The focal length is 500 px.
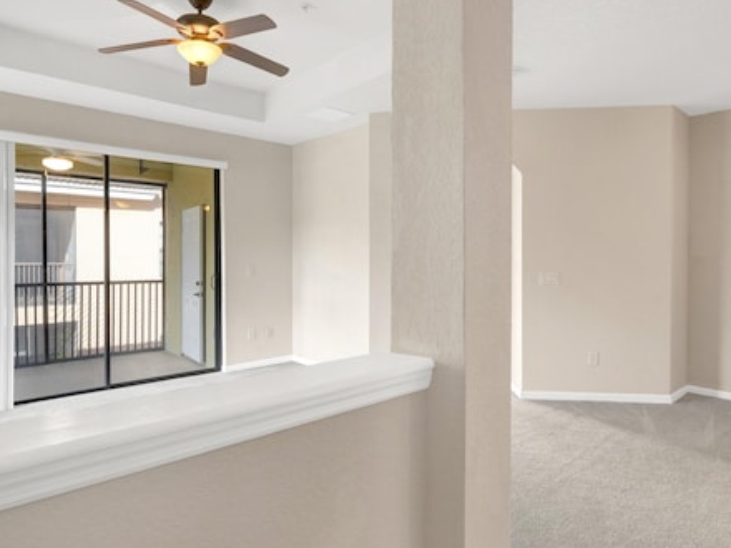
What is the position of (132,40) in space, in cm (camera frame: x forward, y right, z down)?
(361, -175, -174)

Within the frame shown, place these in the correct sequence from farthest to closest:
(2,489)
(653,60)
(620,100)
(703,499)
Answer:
(620,100) → (653,60) → (703,499) → (2,489)

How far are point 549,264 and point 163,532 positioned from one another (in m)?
4.39

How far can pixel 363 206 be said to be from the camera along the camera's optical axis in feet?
17.3

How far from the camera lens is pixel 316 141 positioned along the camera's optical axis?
18.9ft

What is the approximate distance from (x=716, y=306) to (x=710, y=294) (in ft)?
0.39

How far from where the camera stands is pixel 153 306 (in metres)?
5.98

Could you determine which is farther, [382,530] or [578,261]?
[578,261]

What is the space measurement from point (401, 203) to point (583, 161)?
151 inches

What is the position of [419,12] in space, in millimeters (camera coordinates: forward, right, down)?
(1341, 139, -695)

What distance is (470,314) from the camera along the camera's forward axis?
4.18 ft

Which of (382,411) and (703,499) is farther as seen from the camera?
(703,499)

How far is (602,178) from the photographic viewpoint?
4616mm

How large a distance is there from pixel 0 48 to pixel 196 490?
3896 mm

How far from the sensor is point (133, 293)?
19.2 feet

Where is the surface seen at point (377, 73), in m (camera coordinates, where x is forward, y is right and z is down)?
(3.75, 0.08, -1.50)

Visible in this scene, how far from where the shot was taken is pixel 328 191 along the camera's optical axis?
5649mm

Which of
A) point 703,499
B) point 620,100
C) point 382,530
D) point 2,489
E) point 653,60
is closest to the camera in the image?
point 2,489

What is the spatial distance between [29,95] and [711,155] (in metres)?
6.12

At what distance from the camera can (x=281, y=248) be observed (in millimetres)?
5971

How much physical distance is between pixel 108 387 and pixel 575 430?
406cm

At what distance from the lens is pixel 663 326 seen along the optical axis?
15.0 feet
